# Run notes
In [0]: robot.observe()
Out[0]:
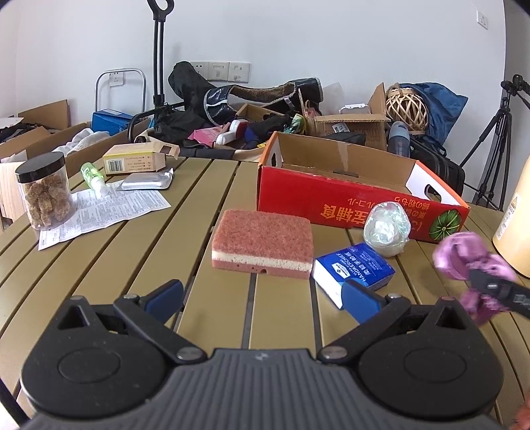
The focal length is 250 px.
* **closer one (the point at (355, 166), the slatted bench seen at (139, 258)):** slatted bench seen at (139, 258)
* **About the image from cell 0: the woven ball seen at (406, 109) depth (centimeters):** 78.7
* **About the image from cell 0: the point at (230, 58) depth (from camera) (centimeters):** 87.2
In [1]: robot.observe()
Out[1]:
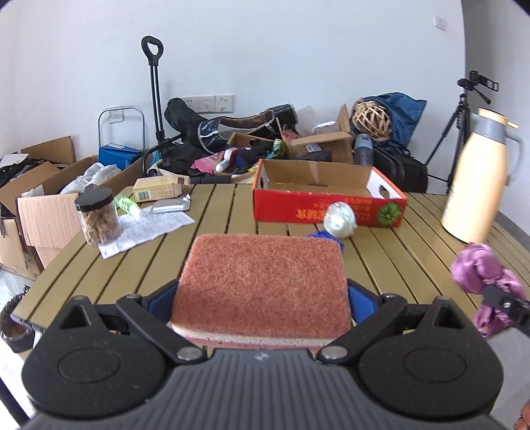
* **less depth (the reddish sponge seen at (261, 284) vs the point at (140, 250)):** reddish sponge seen at (261, 284)
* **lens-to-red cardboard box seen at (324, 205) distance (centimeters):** 48.4
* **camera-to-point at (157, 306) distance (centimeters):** 10.1
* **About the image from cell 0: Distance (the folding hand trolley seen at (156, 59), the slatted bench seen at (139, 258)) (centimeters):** 75.0
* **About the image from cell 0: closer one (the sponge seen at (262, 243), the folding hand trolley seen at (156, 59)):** sponge
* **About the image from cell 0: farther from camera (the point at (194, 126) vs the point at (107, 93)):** point at (107, 93)
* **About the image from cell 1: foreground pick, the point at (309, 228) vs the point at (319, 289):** point at (319, 289)
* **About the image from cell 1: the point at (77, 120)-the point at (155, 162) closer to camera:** point at (155, 162)
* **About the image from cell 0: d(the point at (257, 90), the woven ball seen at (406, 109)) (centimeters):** 59.9
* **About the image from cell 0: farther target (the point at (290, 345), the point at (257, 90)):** point at (257, 90)
